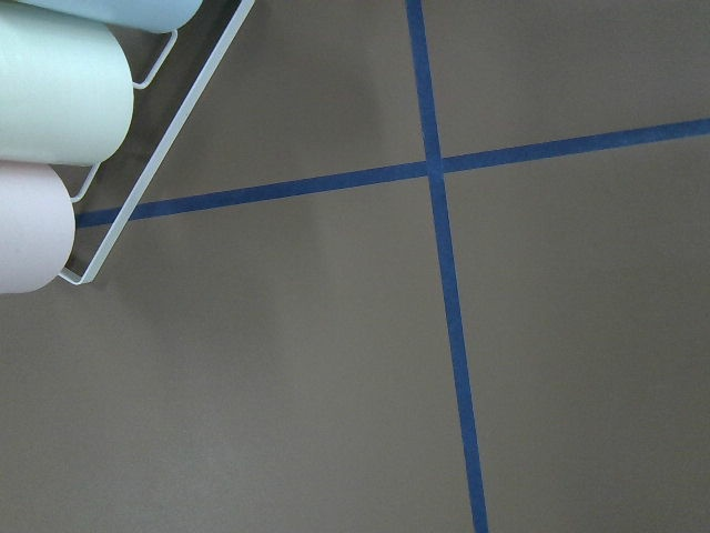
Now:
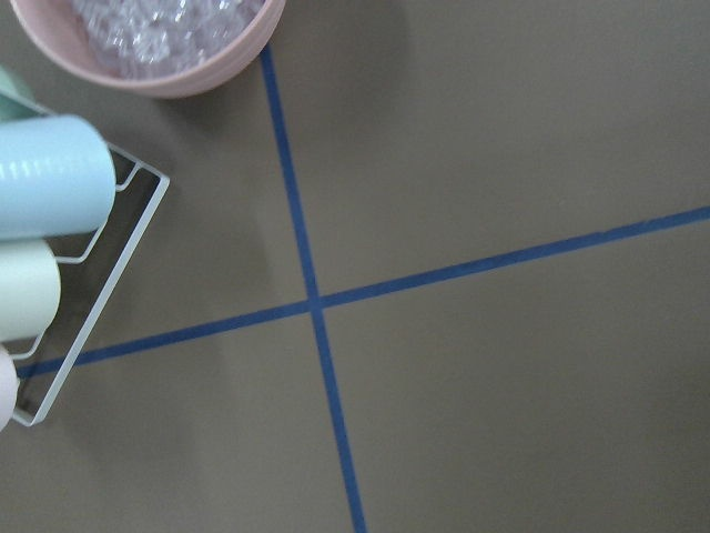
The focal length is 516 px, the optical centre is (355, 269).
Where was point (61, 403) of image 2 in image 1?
[114, 263]
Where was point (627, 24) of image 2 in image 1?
out of view
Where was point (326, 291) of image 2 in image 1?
[450, 152]
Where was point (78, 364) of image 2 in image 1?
[135, 218]
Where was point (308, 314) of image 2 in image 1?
[426, 179]
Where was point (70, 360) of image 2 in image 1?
[127, 210]
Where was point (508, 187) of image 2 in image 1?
[700, 34]
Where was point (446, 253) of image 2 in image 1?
[608, 115]
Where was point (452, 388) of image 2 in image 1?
[591, 283]
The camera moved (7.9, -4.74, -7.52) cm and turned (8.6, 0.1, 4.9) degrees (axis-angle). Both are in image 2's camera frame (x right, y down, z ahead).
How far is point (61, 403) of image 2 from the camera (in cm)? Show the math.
Same point in image 1: (114, 263)
Lens distortion: small
Without the rotation = (114, 263) rotated by (-8.6, -0.1, -4.9) degrees = (114, 362)
Disparity in x = 114 - 61 = 53 px
Pixels from centre = 114 - 355 = -241 px
Depth = (focal length * move right - pixels from centre * move ahead) / disparity = (516 * 7.9 - (-241) * (-7.52)) / 53 = (4076.4 - 1812.32) / 53 = 2264.08 / 53 = 42.7 cm
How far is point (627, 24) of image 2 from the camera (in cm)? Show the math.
Same point in image 1: out of view, so can't triangulate
Depth by eye ≈ 40.7 cm
